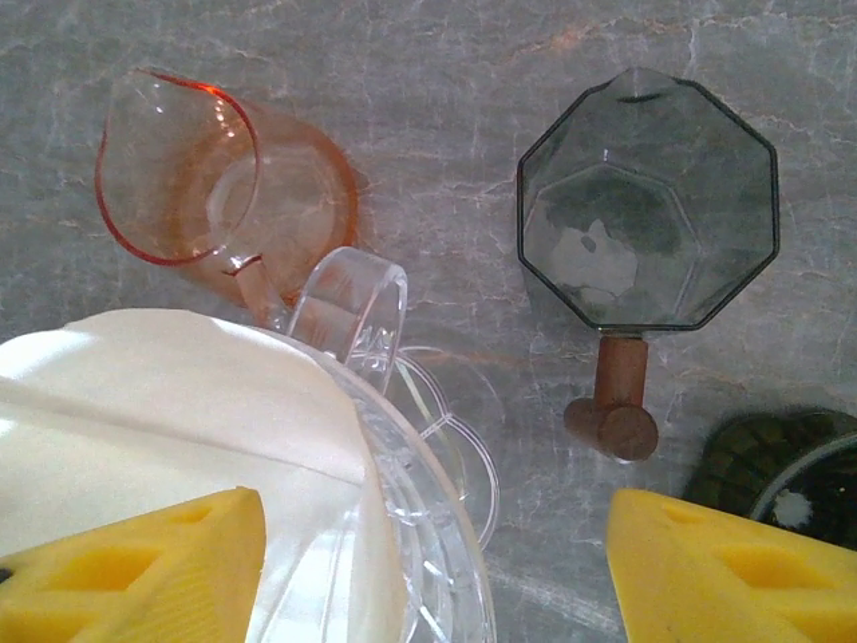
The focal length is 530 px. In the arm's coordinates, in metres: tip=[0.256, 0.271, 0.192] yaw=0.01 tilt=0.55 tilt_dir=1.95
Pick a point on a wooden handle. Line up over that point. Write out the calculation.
Wooden handle: at (613, 401)
Where the gripper would land: (510, 406)
Offset right in the image ≈ 0.040 m
Offset up in the image ≈ 0.012 m
Image right, in the arm's axes = (cos(yaw), sin(yaw)) = (cos(0.01), sin(0.01)) = (1.000, 0.010)
Image up, in the arm's axes = (-sin(yaw), cos(yaw)) = (-0.010, 1.000)
Move = offset right × image right + offset up × image up = 0.040 × (1.000, 0.010) + 0.012 × (-0.010, 1.000) = (0.040, 0.012) m
New position = tip + move = (0.256, 0.271) + (0.040, 0.012) = (0.296, 0.283) m
Distance to move = √(0.040² + 0.012²) = 0.042 m
Lined up before the move (within 0.02 m)? 0.042 ≥ 0.02, so no
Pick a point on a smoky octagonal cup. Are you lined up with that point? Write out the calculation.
Smoky octagonal cup: at (647, 202)
Where the gripper would land: (510, 406)
Offset right in the image ≈ 0.067 m
Offset up in the image ≈ 0.101 m
Image right, in the arm's axes = (cos(yaw), sin(yaw)) = (cos(0.01), sin(0.01)) = (1.000, 0.010)
Image up, in the arm's axes = (-sin(yaw), cos(yaw)) = (-0.010, 1.000)
Move = offset right × image right + offset up × image up = 0.067 × (1.000, 0.010) + 0.101 × (-0.010, 1.000) = (0.066, 0.102) m
New position = tip + move = (0.256, 0.271) + (0.066, 0.102) = (0.322, 0.373) m
Distance to move = √(0.066² + 0.102²) = 0.121 m
Lined up (within 0.02 m)? 0.121 ≥ 0.02, so no
